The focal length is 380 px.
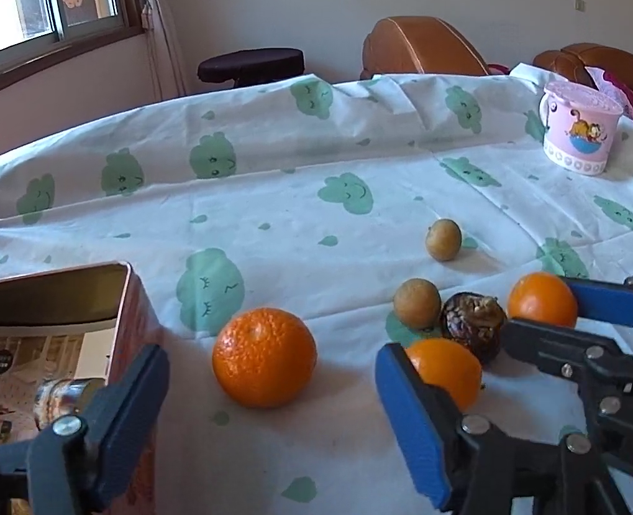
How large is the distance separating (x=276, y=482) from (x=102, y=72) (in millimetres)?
1959

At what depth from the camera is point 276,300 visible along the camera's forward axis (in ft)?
0.71

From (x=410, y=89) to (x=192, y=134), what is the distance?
24.4 cm

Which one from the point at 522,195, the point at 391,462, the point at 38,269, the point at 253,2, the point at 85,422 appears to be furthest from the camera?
the point at 253,2

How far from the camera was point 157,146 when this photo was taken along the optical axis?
331mm

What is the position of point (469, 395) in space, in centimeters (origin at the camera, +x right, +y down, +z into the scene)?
(6.6, 5.8, 14.4)

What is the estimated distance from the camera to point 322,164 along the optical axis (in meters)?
0.36

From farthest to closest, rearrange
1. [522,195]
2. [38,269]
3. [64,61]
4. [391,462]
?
[64,61], [522,195], [38,269], [391,462]

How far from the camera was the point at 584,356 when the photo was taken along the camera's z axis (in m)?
0.10

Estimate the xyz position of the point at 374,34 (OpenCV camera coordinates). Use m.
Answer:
(0.304, -1.044, 1.564)

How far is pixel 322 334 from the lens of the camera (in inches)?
7.83

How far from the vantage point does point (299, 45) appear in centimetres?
215.7

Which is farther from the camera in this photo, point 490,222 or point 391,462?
point 490,222

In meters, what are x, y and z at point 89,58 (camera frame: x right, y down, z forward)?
(-1.036, -0.942, 1.369)

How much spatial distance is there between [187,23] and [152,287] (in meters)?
2.45

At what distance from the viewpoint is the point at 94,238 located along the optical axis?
0.27 metres

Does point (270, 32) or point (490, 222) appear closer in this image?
point (490, 222)

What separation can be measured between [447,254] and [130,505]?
22.0cm

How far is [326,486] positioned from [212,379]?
7.7 cm

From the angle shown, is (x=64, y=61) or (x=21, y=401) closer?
(x=21, y=401)

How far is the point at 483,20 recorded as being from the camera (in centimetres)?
197.7

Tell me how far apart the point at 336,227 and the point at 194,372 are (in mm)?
147

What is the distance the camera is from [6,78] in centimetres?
89.7
